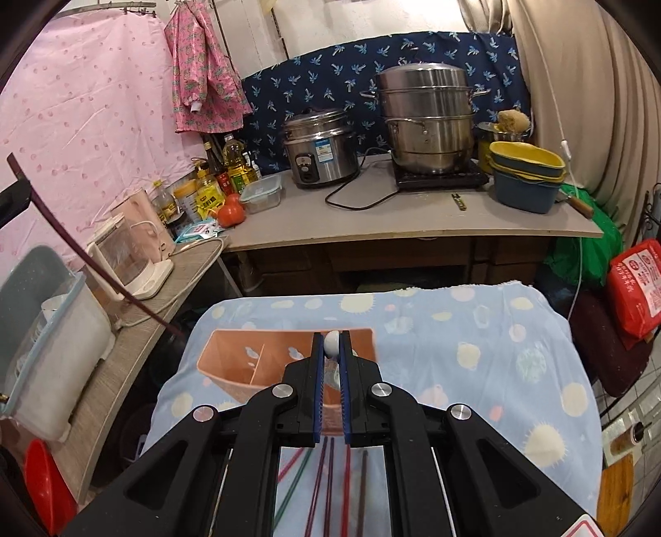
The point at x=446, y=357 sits 31.6 centimetres from the camera.
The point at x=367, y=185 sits 80.0 centimetres from the camera.
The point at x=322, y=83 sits 81.1 centimetres from the camera.
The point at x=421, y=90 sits 48.9 centimetres from the camera.
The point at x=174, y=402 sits 36.4 centimetres from the camera.
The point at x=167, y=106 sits 73.8 centimetres from the camera.
